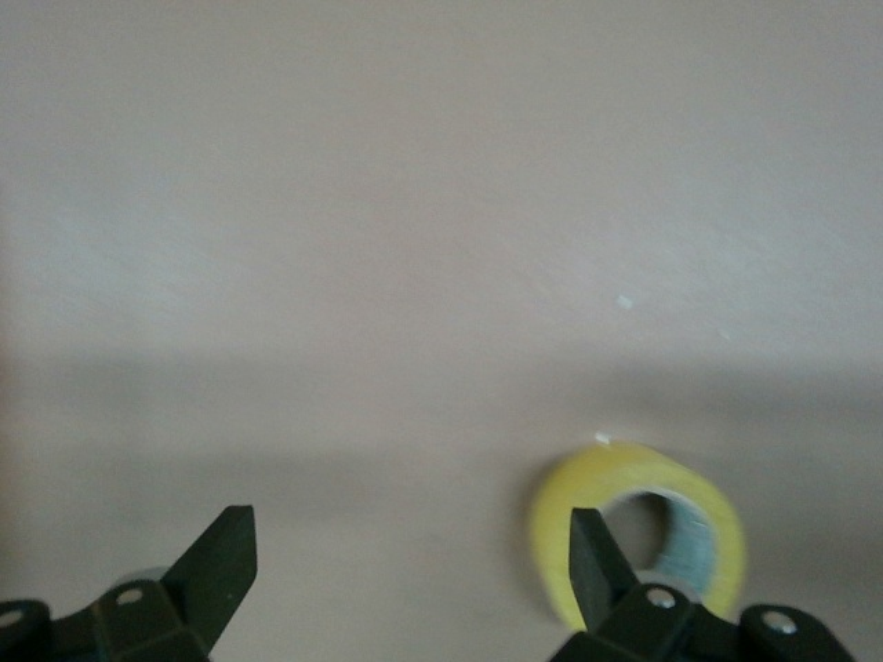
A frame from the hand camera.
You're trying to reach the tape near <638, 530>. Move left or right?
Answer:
Right
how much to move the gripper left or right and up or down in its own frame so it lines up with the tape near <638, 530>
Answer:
12.9 cm to the right; 7.2 cm down
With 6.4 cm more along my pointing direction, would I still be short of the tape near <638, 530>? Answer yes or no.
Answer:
Yes
